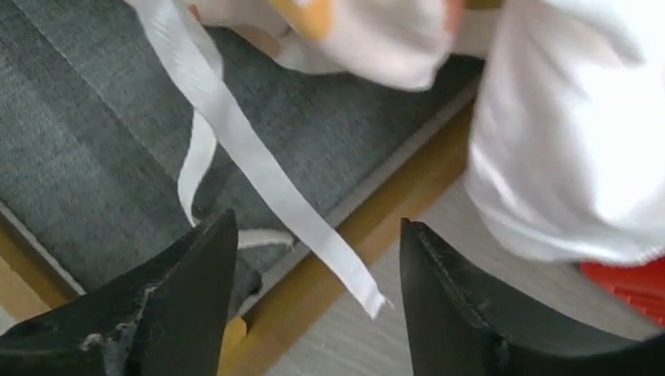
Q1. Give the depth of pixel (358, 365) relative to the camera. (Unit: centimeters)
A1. The depth is 30.9 centimeters.

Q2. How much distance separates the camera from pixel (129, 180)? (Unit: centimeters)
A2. I'd estimate 20.5 centimeters.

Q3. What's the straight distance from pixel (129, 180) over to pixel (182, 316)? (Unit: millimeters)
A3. It comes to 122 millimeters.

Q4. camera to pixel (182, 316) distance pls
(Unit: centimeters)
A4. Close to 9.6 centimeters.

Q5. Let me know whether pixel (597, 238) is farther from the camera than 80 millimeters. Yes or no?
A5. yes

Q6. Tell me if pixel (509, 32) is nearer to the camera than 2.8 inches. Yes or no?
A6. no

